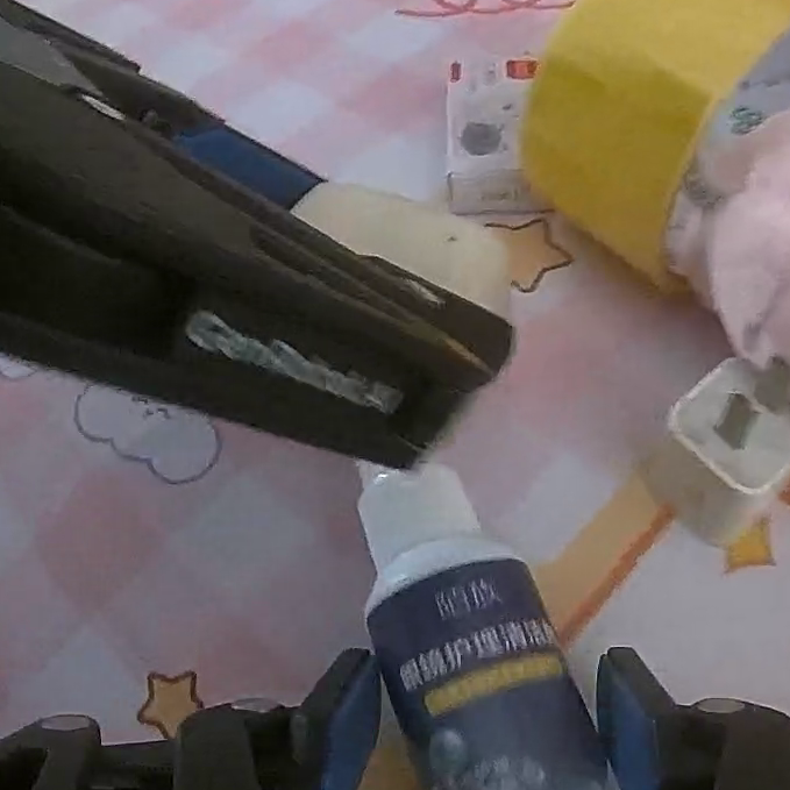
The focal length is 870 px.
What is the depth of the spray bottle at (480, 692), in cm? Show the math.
Physical size ≈ 2.7 cm
Edges: (400, 723), (567, 660)
Size in pixels = √((567 − 400)² + (723 − 660)²) = 178 px
Distance = focal length × physical size ÷ size in pixels = 870 × 2.7 ÷ 178 = 13.2 cm
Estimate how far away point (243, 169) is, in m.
0.18
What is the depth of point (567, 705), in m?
0.13
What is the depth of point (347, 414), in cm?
10.8
